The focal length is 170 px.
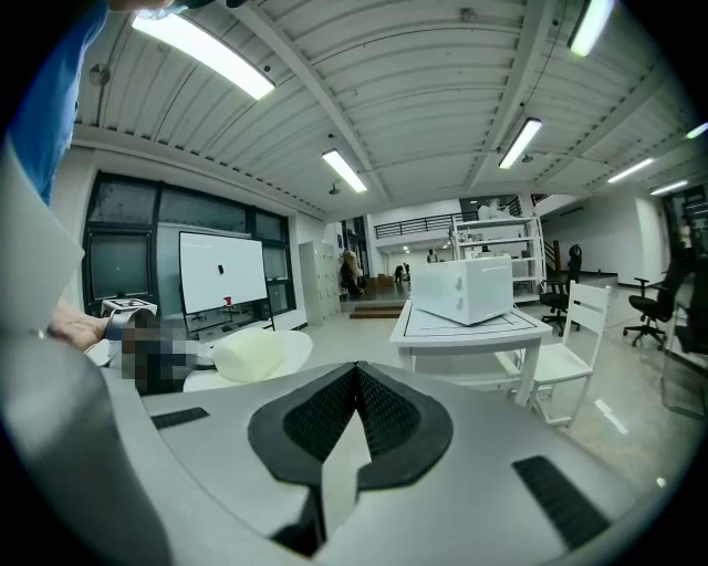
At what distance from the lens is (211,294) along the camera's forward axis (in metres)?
1.614

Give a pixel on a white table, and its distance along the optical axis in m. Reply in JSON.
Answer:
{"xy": [487, 329], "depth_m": 0.501}

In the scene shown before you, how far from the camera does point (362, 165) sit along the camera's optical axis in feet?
8.309

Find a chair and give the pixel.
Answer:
(582, 320)

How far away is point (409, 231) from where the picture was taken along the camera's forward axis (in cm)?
517.4

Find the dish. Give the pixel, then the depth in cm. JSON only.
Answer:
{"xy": [290, 343], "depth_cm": 19.9}

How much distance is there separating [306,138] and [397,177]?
6.365 ft

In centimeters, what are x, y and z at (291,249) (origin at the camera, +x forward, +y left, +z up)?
(366.2, 151.6, 73.8)

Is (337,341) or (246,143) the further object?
(337,341)

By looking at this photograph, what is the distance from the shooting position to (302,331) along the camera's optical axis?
3.307 meters

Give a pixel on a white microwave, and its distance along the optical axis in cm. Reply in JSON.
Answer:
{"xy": [462, 290], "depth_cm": 55.5}

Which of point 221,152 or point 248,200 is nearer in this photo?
point 221,152

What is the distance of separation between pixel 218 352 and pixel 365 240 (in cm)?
574.8

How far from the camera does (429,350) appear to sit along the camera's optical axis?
526 mm

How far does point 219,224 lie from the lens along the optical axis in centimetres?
233.9

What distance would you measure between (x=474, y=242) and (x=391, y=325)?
2339 mm

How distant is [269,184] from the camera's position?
2676mm

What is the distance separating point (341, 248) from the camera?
5.482 meters

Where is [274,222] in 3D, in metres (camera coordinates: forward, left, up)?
(3.464, 1.876, 1.334)

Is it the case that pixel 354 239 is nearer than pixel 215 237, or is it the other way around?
pixel 215 237

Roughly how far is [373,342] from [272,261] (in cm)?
263.1
